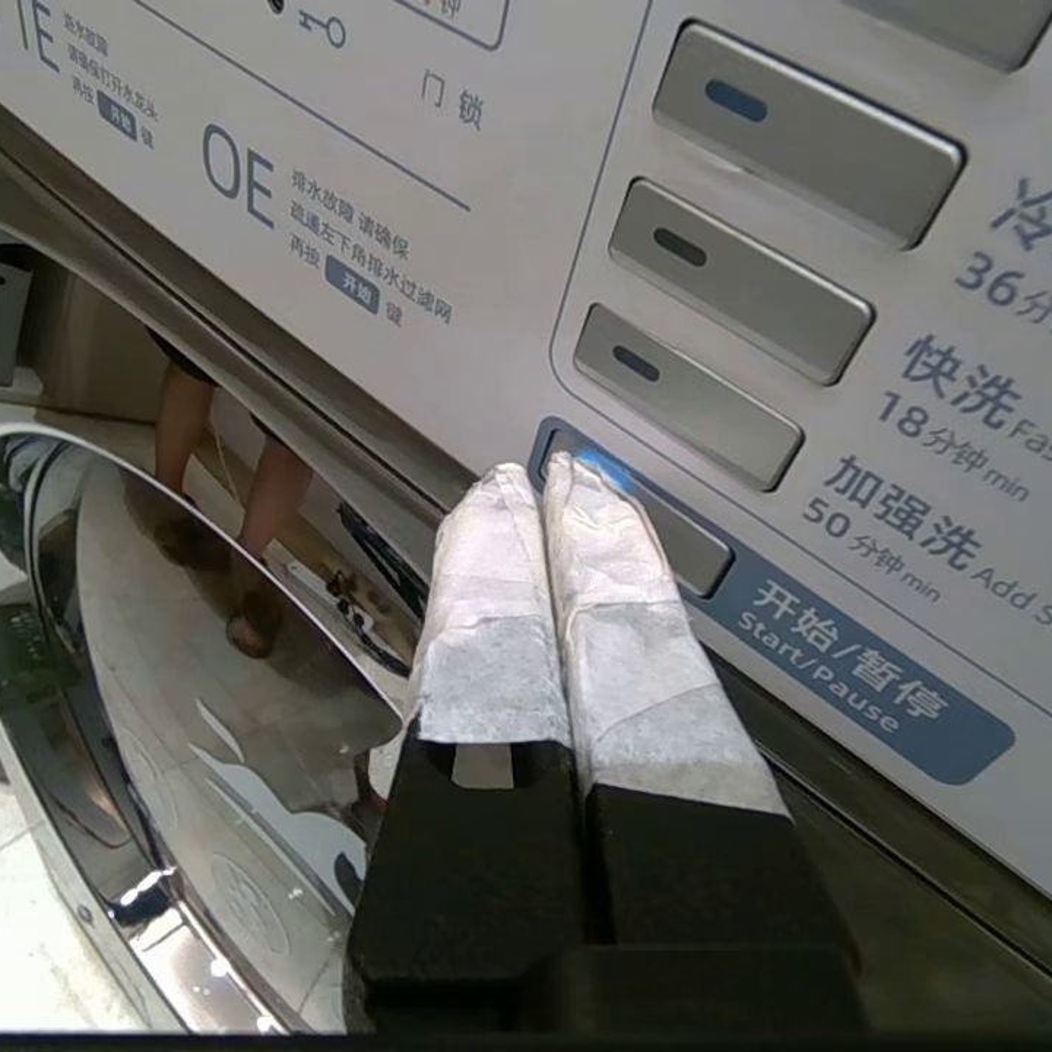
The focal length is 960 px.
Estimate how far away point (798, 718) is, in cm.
12.7
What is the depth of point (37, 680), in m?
0.582
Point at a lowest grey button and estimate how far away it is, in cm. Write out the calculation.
Pixel: (637, 367)
Edges: (583, 330), (786, 463)
Span in pixels = √((786 - 583)² + (463 - 330)²) = 243 px
Actual span ≈ 2.9 cm
Distance = focal length × actual span / span in pixels = 960 × 2.9 / 243 = 11.5 cm
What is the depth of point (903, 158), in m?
0.084
